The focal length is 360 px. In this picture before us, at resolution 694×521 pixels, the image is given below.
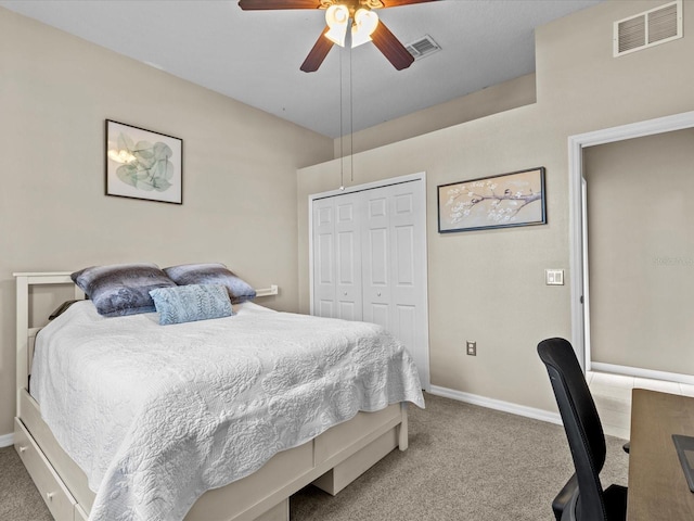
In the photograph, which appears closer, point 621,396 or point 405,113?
point 621,396

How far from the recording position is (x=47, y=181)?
2553 mm

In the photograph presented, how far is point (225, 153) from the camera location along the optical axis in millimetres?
3654

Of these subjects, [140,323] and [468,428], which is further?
[468,428]

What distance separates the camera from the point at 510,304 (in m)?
2.83

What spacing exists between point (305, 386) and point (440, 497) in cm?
91

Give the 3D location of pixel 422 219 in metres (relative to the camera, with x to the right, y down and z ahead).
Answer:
(0.70, -0.38, 3.34)

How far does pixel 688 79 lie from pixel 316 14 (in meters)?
2.38

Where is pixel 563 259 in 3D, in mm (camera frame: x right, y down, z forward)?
(1555, -4, 2584)

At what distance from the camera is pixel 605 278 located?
365 cm

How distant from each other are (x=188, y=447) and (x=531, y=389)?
249 centimetres

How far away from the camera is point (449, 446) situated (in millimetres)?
2287

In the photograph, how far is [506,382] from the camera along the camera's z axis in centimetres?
285

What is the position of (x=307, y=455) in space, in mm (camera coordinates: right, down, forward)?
(-180, 884, 1633)

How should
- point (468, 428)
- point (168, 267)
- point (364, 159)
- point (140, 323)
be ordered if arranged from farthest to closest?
point (364, 159)
point (168, 267)
point (468, 428)
point (140, 323)

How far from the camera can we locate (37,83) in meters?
2.53

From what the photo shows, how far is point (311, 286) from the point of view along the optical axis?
4262mm

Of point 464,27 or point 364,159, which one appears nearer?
point 464,27

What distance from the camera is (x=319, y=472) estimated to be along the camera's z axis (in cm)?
167

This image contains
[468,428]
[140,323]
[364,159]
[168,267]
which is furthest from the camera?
[364,159]

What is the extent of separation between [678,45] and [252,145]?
349cm

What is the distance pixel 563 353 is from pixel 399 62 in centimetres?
198

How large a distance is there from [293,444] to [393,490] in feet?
2.27
